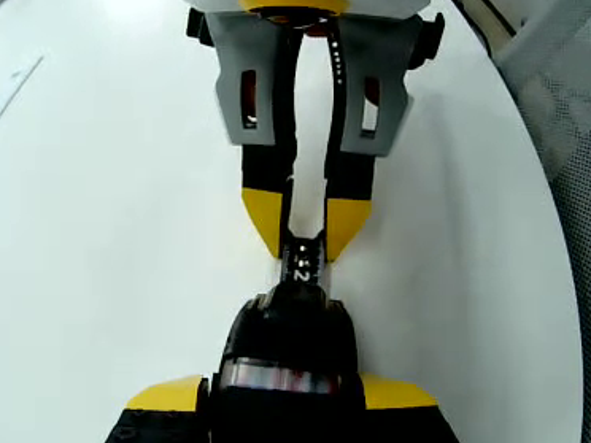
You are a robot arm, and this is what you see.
What's the depth of the point at (456, 108) in this frame? Answer: roughly 25.3 cm
is the point at (218, 162) further away than 50 cm from cam Answer: no
which one is more distant the point at (216, 26) or the point at (482, 175) Answer: the point at (482, 175)
depth from camera for the point at (7, 229) Answer: roughly 21.2 cm
I need to know which is nearer the camera, the point at (488, 221) or the point at (510, 134). Answer: the point at (488, 221)
Next, the distance between the point at (510, 134) and the point at (482, 175). Answer: roughly 6.5 cm
